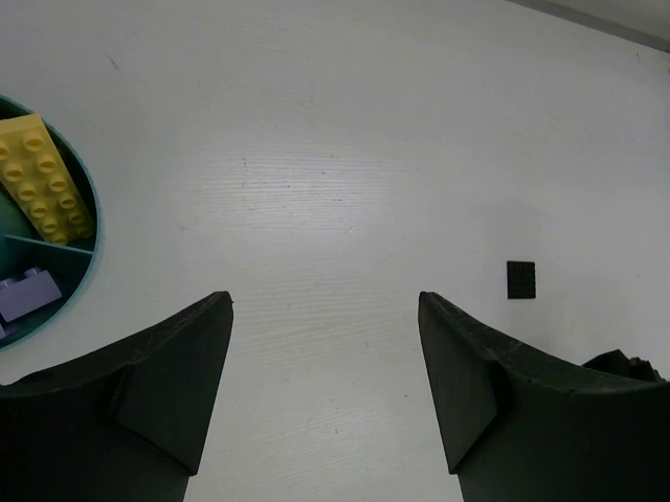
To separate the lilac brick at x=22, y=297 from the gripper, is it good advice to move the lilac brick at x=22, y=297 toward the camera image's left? Yes.
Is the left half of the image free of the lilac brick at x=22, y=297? No.
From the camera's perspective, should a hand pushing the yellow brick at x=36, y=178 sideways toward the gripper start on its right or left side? Left.
